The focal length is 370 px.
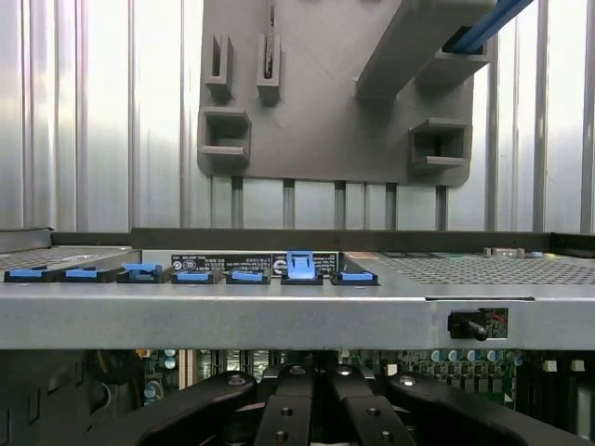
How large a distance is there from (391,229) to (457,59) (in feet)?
0.41

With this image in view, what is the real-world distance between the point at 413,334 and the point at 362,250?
0.500ft

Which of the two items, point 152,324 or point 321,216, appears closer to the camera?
point 152,324

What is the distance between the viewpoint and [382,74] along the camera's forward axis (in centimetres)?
23.4

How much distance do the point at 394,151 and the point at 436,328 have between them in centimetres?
19.0

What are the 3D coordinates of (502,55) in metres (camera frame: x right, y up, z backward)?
(0.164, 0.137, -0.289)

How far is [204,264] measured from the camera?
0.868ft

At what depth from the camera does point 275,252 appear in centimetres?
26.6

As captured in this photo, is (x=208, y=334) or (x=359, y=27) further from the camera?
(x=359, y=27)

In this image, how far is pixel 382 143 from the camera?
0.921ft

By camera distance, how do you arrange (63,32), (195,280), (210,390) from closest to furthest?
(210,390) → (195,280) → (63,32)

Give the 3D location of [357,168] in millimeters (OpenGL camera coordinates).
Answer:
(47, 45, -281)

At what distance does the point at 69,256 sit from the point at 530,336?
0.23 m

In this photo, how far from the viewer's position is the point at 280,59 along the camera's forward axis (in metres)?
0.28

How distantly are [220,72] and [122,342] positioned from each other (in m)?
0.20

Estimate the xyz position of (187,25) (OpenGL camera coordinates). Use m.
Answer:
(-0.084, 0.155, -0.278)

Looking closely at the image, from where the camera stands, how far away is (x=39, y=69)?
0.27 metres

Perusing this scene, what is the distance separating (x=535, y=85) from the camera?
0.29m

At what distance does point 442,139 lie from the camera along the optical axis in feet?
0.86

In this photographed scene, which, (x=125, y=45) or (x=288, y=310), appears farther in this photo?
(x=125, y=45)

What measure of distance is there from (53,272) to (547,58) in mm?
364

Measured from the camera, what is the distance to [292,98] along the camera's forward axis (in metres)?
0.28

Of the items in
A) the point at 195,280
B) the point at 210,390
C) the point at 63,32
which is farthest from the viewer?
the point at 63,32
